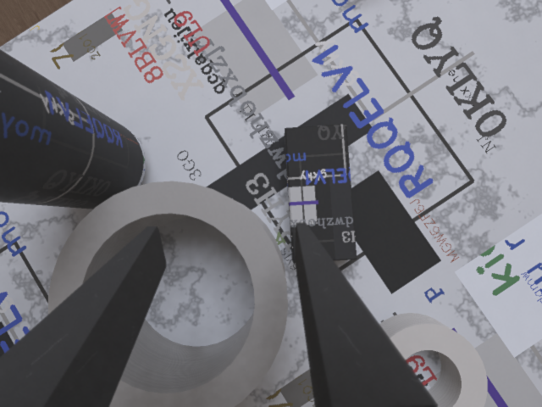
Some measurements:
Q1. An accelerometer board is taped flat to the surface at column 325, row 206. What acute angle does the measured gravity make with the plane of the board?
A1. 90°

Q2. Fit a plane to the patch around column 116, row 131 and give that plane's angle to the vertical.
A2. 1°

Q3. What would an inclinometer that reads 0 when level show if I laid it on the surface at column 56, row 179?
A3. 90°

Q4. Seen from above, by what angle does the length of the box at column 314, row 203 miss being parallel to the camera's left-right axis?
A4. 87°

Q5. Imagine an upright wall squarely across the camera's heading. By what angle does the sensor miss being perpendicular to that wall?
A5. 4°

